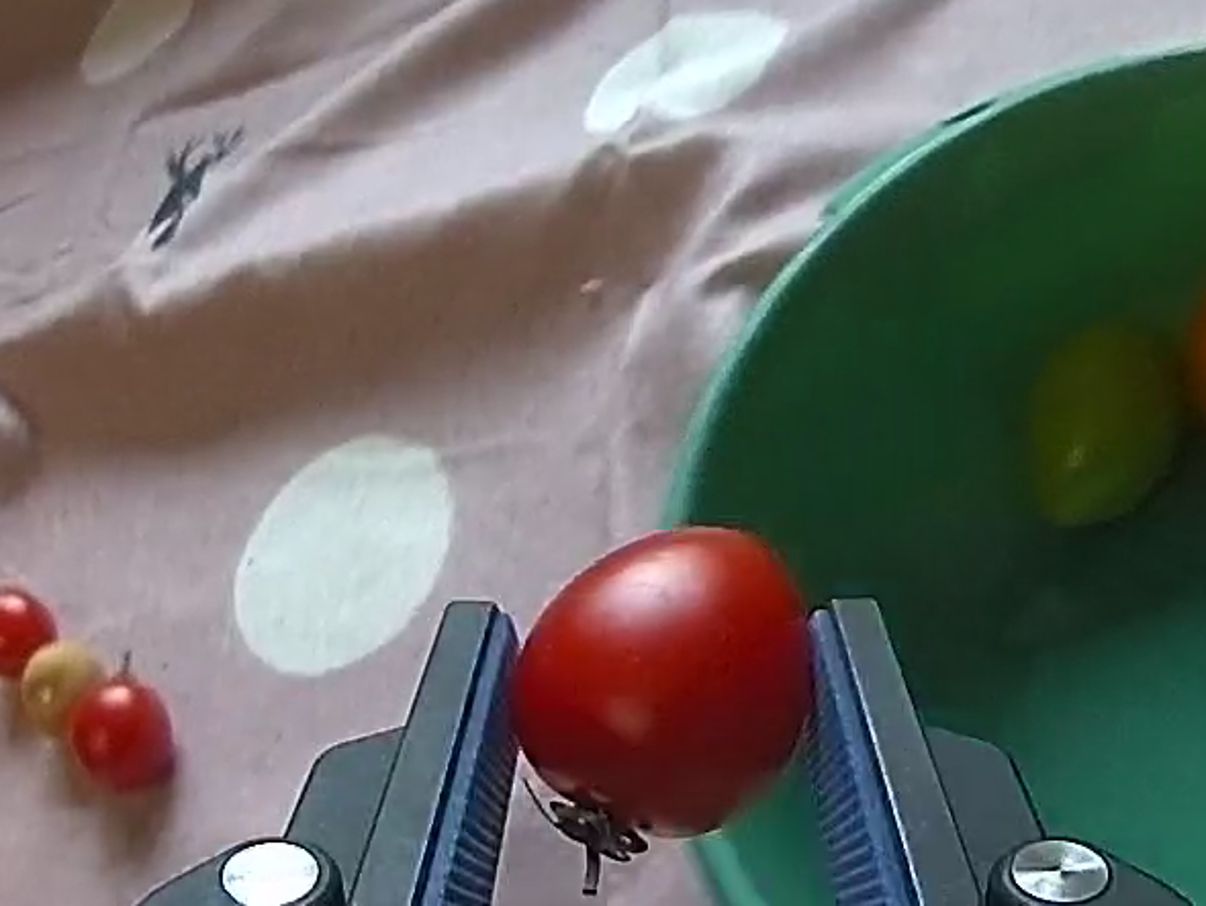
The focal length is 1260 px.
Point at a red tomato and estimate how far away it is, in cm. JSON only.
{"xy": [667, 677], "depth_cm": 10.9}
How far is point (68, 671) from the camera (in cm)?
30.3
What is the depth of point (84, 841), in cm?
29.2
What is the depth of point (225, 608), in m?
0.327
